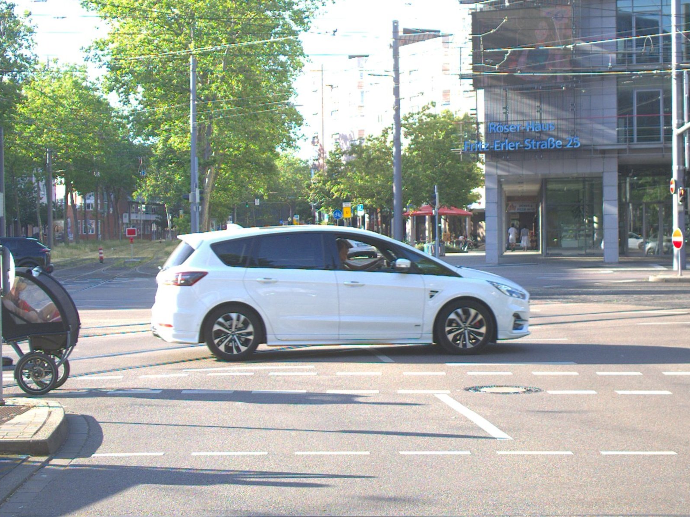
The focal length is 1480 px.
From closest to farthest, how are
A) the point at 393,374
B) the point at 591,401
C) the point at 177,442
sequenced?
1. the point at 177,442
2. the point at 591,401
3. the point at 393,374

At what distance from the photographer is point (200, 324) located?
17.8 meters

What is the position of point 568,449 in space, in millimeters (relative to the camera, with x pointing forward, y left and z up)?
(10630, -1603, -1365)

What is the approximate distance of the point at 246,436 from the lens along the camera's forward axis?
11.2 metres

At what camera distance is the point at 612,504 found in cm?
843

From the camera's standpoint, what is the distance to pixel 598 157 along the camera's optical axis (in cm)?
6312

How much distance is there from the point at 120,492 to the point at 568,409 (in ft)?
17.5

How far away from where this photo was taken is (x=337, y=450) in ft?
34.6

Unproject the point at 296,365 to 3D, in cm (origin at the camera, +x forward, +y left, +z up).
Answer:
(1728, 56, -124)

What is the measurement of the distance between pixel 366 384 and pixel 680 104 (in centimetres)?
5896

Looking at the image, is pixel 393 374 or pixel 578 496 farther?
pixel 393 374

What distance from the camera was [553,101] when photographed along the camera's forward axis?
62.9 meters

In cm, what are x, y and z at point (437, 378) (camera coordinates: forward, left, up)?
(1559, -97, -126)

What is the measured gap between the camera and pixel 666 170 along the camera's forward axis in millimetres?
67572

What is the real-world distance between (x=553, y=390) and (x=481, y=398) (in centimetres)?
112

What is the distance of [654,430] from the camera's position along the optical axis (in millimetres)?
11673

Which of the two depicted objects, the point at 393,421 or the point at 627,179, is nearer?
the point at 393,421

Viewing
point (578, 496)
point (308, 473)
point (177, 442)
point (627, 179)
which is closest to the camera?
point (578, 496)

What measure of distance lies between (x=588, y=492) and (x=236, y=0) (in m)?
62.0

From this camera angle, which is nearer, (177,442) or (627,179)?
(177,442)

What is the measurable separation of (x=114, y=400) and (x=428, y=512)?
6135mm

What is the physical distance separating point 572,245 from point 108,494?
61299 millimetres

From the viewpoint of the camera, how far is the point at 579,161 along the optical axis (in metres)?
63.4
